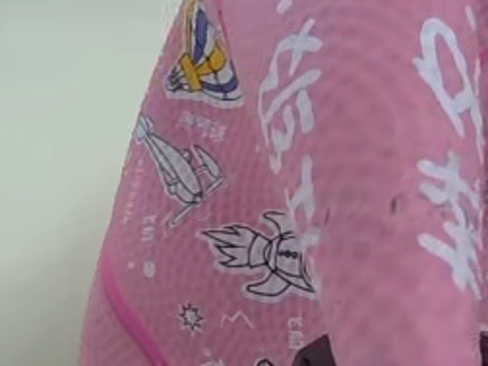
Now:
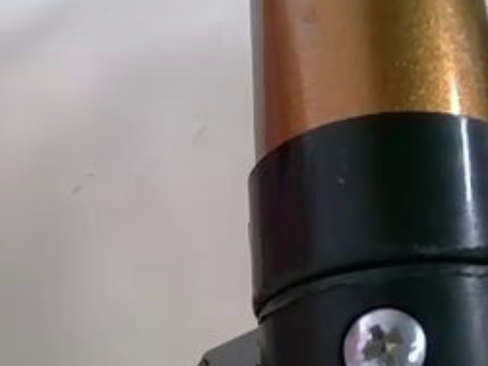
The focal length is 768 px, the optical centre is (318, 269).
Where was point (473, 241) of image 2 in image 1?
moved
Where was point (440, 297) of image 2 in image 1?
moved
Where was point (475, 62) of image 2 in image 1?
moved
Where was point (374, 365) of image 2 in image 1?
moved
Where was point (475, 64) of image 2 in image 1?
moved
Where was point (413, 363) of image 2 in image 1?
moved
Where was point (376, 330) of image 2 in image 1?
moved
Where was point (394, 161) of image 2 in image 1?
moved
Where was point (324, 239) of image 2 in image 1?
moved
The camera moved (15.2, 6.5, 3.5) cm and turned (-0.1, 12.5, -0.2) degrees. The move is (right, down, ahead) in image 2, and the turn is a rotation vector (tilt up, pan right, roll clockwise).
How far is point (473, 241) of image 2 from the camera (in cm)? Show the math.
Match in image 1: it moved, so can't triangulate
Estimated depth ≈ 7.1 cm
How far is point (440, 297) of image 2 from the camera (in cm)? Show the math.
Match in image 1: it moved, so can't triangulate
Estimated depth ≈ 6.9 cm
